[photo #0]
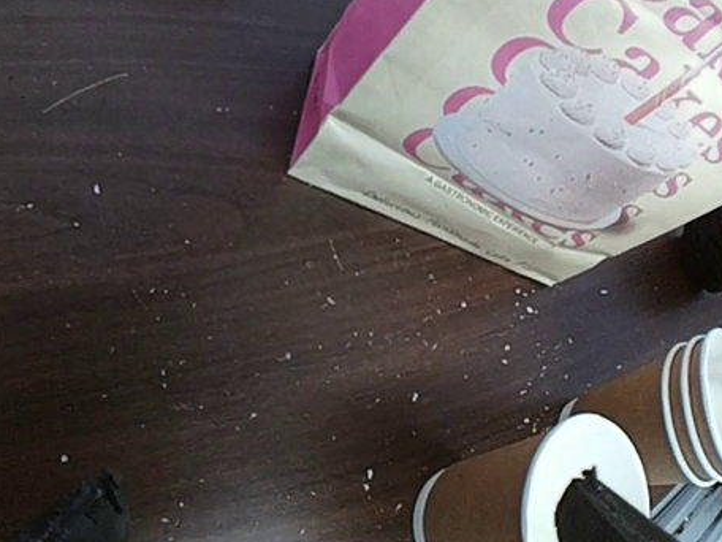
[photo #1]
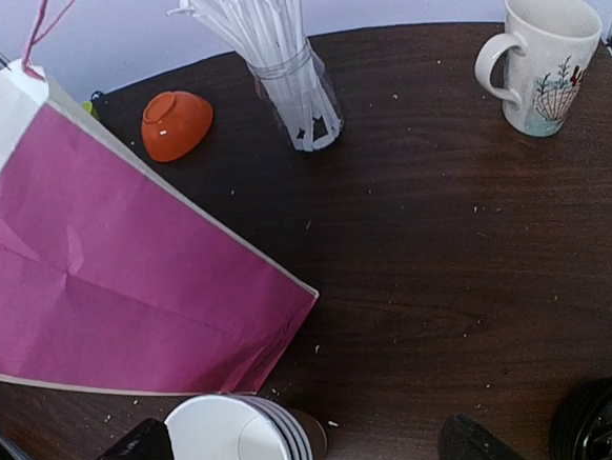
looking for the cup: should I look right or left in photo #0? right
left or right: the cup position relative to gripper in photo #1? right
